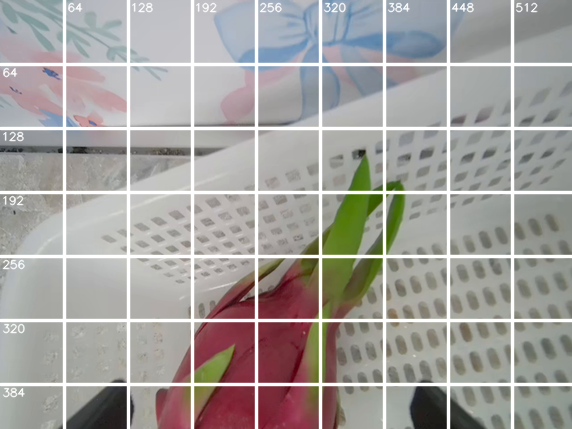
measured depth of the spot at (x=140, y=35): 20.3 centimetres
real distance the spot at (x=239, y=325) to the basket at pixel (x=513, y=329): 16.4 centimetres
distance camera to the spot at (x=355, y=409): 18.8 centimetres
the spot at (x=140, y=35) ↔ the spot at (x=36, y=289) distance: 16.1 centimetres
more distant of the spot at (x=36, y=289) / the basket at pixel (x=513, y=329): The basket at pixel (x=513, y=329)
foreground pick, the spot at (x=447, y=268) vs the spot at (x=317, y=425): The spot at (x=317, y=425)
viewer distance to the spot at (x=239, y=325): 14.0 centimetres
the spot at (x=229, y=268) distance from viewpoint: 20.8 centimetres
